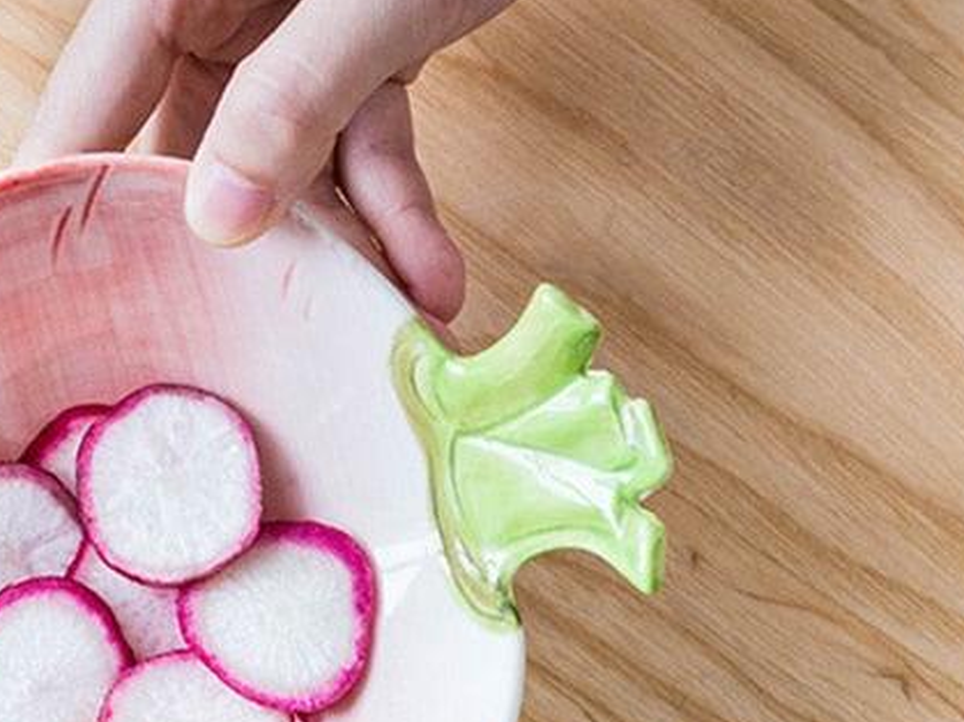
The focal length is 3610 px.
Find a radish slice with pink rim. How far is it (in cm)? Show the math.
Position in the image: (286, 617)
Edges: (205, 663), (373, 569)
Apparent span = √((373 − 205)² + (663 − 569)²) = 193 px
Real span ≈ 3.6 cm
Distance = focal length × real span / apparent span = 3610 × 3.6 / 193 = 67.3 cm
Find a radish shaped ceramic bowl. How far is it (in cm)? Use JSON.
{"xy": [330, 454], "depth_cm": 69.3}
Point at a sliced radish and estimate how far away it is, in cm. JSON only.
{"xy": [33, 681], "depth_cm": 68.8}
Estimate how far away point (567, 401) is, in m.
0.646
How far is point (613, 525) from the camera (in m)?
0.642
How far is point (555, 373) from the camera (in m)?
0.645
